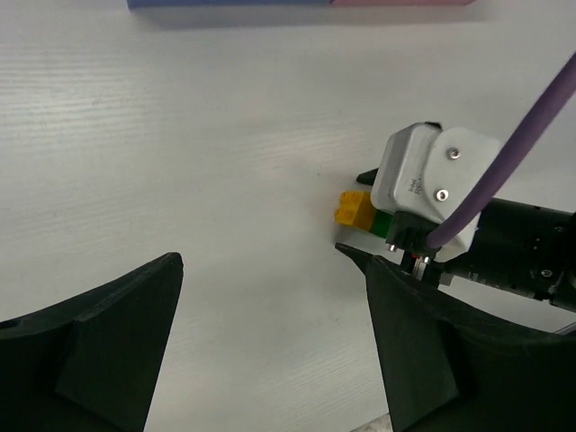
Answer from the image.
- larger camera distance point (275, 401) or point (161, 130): point (275, 401)
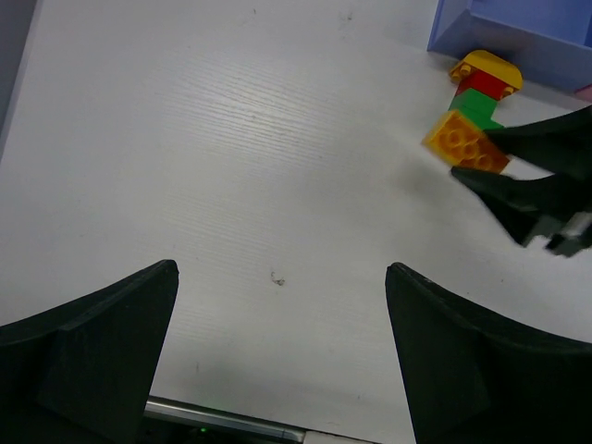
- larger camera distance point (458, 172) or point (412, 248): point (412, 248)
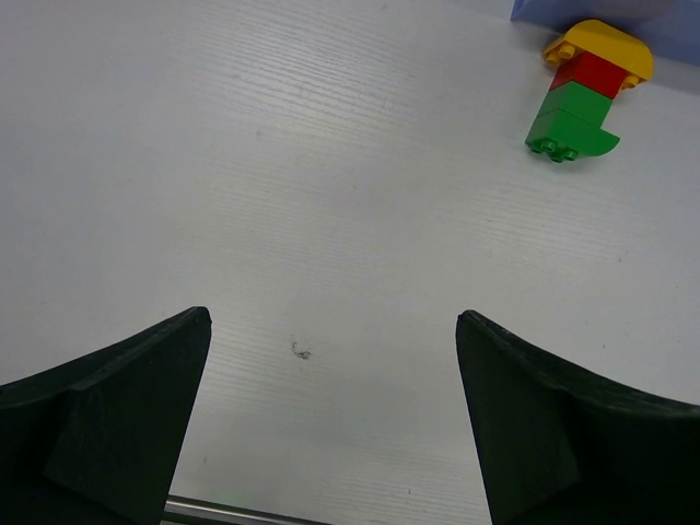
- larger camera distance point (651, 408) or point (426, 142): point (426, 142)
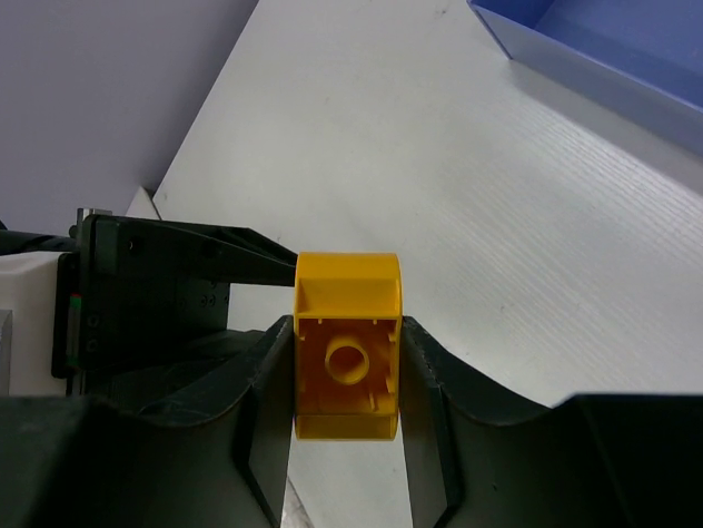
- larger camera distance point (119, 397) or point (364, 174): point (364, 174)
